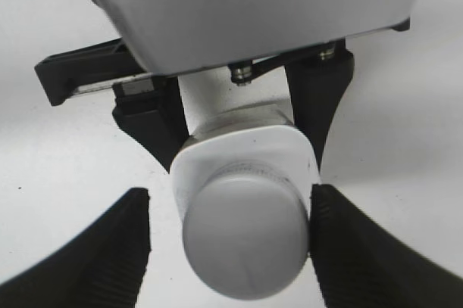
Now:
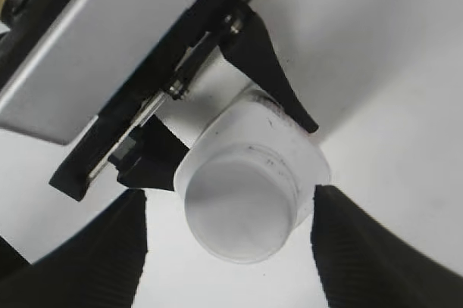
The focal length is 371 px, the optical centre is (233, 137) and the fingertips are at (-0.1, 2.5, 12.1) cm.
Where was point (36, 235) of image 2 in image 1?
out of view
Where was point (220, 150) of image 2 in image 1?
[252, 164]
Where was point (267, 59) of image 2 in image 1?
[329, 100]
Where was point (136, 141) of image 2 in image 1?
[154, 89]
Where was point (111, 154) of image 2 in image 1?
[119, 84]
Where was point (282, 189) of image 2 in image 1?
[302, 243]
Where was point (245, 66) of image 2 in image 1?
[307, 94]
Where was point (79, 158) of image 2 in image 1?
[82, 65]
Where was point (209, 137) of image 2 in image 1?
[243, 140]
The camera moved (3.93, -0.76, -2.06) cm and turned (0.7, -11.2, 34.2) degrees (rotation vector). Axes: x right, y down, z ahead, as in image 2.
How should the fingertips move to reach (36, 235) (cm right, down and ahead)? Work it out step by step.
Same point in image 1: out of view, so can't triangulate
Estimated depth ≈ 30.0 cm
Right of the camera = (x − centre x) × depth ÷ focal length = (36 − 233) × 30.0 ÷ 371 = -15.9 cm
Down from the camera = (y − centre y) × depth ÷ focal length = (235 − 137) × 30.0 ÷ 371 = 7.9 cm
Offset = (right, down, depth) − fingertips = (-15.9, 7.9, 30.0) − (-0.1, 2.5, 12.1) = (-15.8, 5.4, 17.9) cm
Between the fingers? no
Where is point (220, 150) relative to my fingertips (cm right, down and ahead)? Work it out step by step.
Same point in image 1: (252, 164)
Lens distortion: small
Without the rotation = (252, 164) rotated by (-0.7, 11.2, -34.2) degrees = (336, 132)
Shift in x = 336 − 220 = 116 px
Pixels from centre = 336 − 233 = 103 px
Depth = (focal length × move right − pixels from centre × move ahead) ÷ shift = (371 × 3.93 − 103 × (-2.06)) ÷ 116 = (1458.03 − (-212.18)) ÷ 116 = 1670.21 ÷ 116 = 14.4 cm
Right of the camera = (x − centre x) × depth ÷ focal length = (220 − 233) × 14.4 ÷ 371 = -0.5 cm
Down from the camera = (y − centre y) × depth ÷ focal length = (150 − 137) × 14.4 ÷ 371 = 0.5 cm
Offset = (right, down, depth) − fingertips = (-0.5, 0.5, 14.4) − (-0.1, 2.5, 12.1) = (-0.4, -2.0, 2.3) cm
Between the fingers? no
